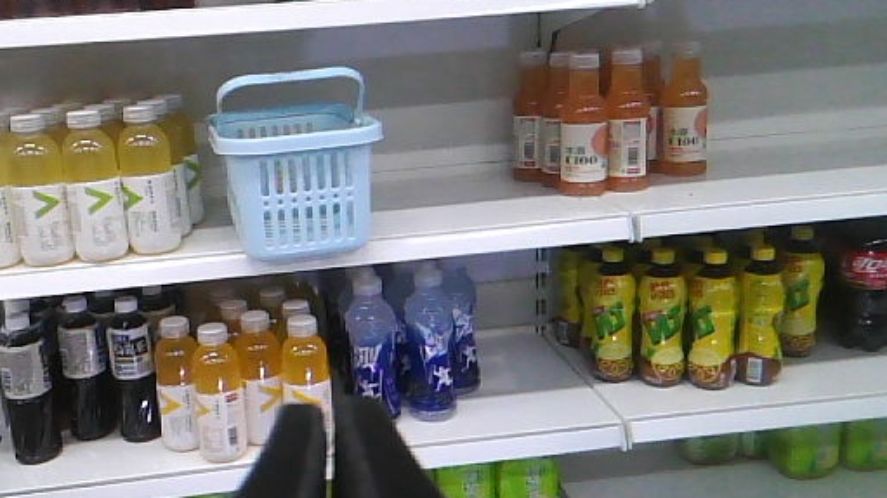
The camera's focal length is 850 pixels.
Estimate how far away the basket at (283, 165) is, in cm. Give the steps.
Actual size ≈ 16.6 cm
Edges: (226, 171), (369, 157)
Apparent size = √((369 − 226)² + (171 − 157)²) = 144 px
Depth = focal length × actual size / apparent size = 850 × 16.6 / 144 = 98.0 cm
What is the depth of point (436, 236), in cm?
107.9
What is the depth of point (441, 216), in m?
1.161
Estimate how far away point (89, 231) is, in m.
1.038
